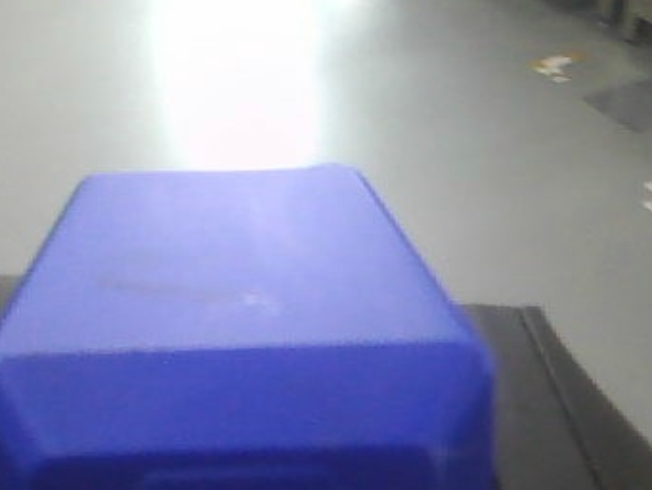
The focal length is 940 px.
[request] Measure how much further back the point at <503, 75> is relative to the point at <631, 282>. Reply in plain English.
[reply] The front-to-back separation from the point at <631, 282> back to the point at <503, 75> is 0.58m.
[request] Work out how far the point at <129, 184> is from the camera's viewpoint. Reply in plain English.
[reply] The z-distance from the camera to the point at <129, 184> is 0.11m.
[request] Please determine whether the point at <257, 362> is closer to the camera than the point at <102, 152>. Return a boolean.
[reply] true
